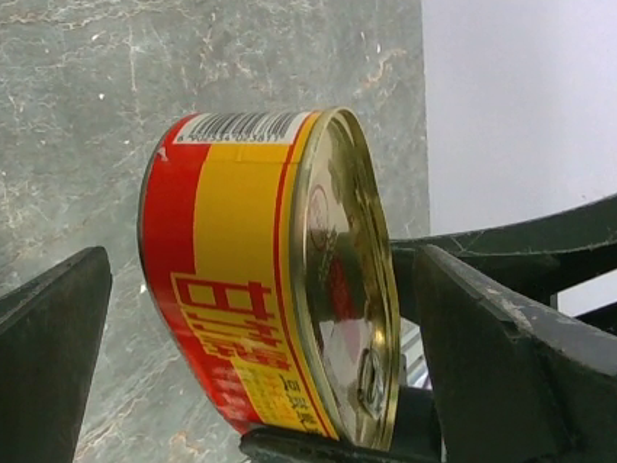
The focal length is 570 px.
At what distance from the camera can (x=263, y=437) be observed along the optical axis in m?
0.17

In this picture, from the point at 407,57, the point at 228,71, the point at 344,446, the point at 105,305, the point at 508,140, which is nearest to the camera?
the point at 105,305

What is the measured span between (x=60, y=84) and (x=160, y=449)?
189 millimetres

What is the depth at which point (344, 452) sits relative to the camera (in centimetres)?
16.5

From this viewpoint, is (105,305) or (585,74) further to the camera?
(585,74)

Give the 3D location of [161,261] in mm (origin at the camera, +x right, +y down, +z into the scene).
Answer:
(-34, 7, 132)

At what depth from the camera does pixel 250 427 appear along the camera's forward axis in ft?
0.57

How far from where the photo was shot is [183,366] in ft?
1.03

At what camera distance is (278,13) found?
0.41 metres

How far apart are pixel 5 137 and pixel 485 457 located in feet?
0.65

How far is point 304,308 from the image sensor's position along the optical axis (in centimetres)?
12.6

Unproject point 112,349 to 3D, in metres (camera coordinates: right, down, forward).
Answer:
(-0.092, 0.055, 0.265)

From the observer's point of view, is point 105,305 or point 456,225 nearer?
point 105,305

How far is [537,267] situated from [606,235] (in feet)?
0.08

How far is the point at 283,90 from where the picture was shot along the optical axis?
41.2cm

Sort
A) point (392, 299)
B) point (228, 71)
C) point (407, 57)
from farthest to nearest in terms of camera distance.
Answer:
point (407, 57) → point (228, 71) → point (392, 299)

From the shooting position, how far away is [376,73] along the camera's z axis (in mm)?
597

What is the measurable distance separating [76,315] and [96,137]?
0.504 ft

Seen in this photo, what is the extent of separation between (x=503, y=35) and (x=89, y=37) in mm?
637

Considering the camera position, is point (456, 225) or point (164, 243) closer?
point (164, 243)

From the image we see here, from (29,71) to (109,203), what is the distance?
0.07m

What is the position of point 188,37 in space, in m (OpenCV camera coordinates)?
(-0.068, -0.111, 0.311)

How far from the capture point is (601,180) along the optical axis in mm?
722
